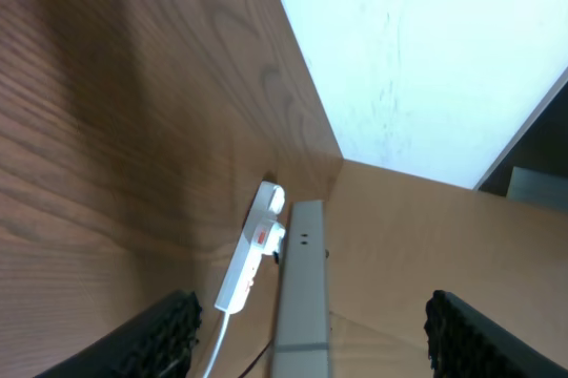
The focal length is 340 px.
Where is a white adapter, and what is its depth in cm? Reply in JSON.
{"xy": [262, 235], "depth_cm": 50.5}
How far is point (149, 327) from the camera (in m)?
0.07
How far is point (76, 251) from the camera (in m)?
0.27
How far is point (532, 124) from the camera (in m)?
0.62
